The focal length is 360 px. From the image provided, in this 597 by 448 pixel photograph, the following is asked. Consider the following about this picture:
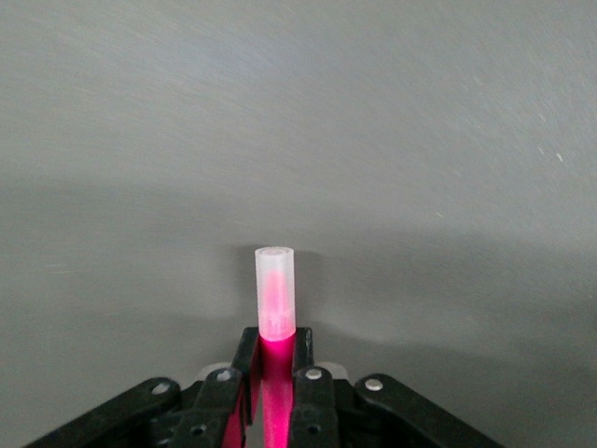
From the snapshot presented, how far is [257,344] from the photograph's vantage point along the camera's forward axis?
0.149m

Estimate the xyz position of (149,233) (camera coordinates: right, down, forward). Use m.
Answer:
(-0.069, 0.003, 0.165)

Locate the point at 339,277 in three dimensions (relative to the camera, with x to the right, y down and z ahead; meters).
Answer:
(0.017, 0.023, 0.166)

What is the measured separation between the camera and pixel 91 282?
170 mm

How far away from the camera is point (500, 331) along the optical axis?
0.557ft

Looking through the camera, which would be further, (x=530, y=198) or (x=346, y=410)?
(x=530, y=198)

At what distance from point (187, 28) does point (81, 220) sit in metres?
0.097

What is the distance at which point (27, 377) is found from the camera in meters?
0.180

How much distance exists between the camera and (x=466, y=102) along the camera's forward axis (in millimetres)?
151

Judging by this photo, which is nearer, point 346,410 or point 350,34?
point 346,410

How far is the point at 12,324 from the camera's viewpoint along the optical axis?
175 mm

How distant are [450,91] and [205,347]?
0.160 m

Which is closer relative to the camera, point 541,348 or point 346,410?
point 346,410

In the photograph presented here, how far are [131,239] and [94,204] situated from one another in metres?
0.022

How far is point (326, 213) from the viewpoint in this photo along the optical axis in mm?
161

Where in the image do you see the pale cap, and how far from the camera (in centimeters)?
[277, 290], 13.7 centimeters

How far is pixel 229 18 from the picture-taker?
0.147m

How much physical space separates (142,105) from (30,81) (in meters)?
0.049
